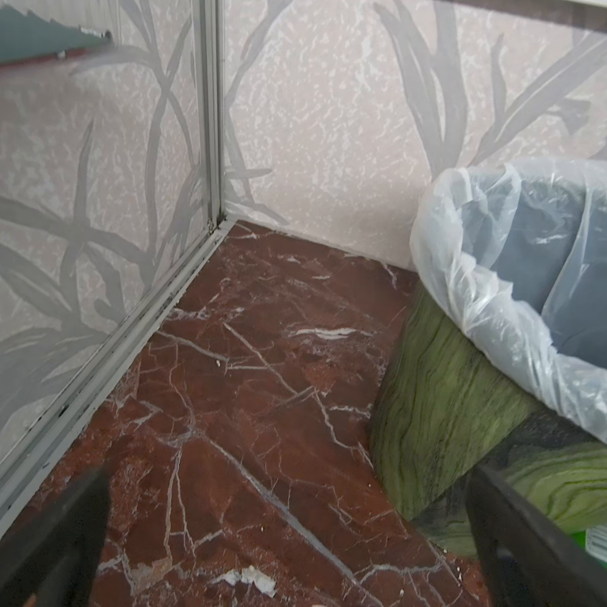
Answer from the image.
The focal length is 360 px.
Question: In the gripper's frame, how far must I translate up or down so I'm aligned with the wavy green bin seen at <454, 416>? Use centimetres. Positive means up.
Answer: -10.0

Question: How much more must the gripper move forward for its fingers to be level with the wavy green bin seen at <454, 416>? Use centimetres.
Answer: 12.1

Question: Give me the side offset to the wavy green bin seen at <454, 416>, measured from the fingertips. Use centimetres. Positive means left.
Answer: -11.8

